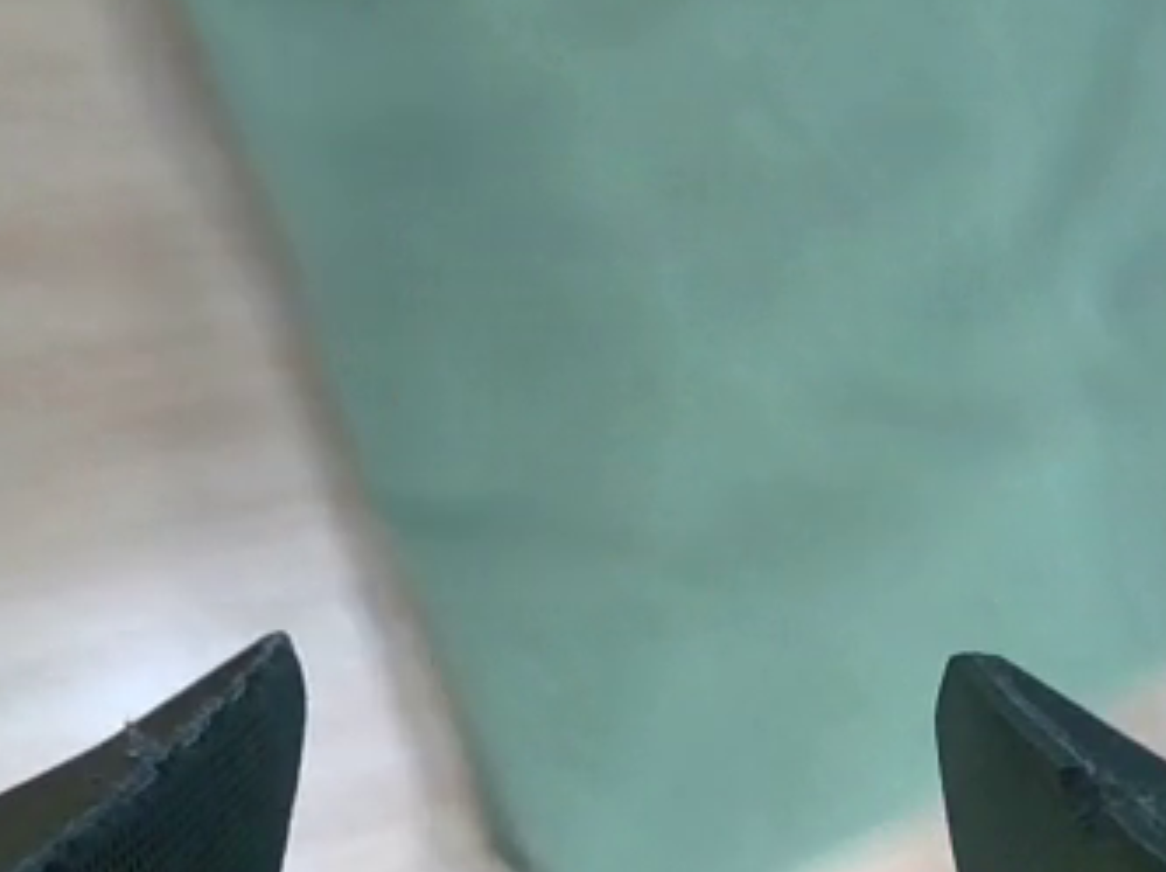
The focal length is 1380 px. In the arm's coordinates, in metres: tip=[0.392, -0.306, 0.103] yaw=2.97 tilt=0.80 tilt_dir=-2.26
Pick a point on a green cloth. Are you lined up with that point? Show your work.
Green cloth: at (772, 71)
Spot straight below the gripper: (393, 512)
Error right in the image ≈ 0.069 m
Error up in the image ≈ 0.073 m
Image right, in the arm's axes = (cos(yaw), sin(yaw)) = (cos(2.97), sin(2.97)) = (-0.985, 0.171)
Image up, in the arm's axes = (-sin(yaw), cos(yaw)) = (-0.171, -0.985)
Move = error right * image right + error up * image up = 0.069 * (-0.985, 0.171) + 0.073 * (-0.171, -0.985) = (-0.080, -0.060) m
Goal = tip + move = (0.392, -0.306) + (-0.080, -0.060) = (0.312, -0.366) m
Length of the move = sqrt((-0.080)^2 + (-0.060)^2) = 0.100 m
Lined up (within 0.02 m)? 0.100 >= 0.02, so no
